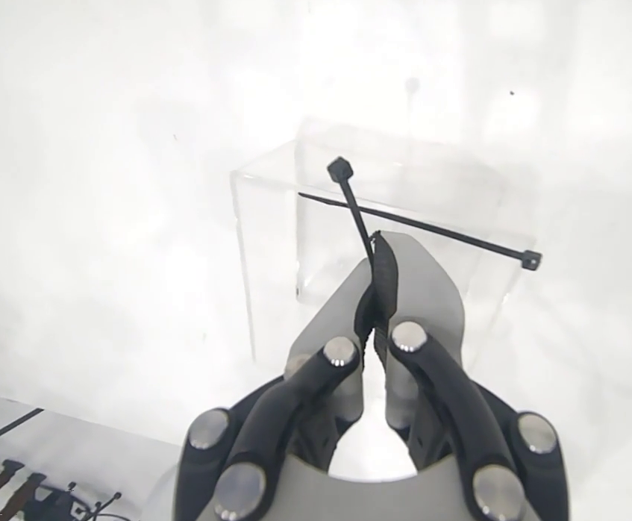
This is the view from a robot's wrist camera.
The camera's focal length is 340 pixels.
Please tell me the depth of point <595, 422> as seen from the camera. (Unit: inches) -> 6.1 inches
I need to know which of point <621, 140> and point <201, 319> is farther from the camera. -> Point <201, 319>
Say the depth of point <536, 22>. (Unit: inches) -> 3.3 inches
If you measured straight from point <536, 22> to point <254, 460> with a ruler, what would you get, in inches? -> 5.3 inches
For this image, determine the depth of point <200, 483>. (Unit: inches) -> 2.8 inches
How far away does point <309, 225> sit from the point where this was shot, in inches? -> 6.4 inches
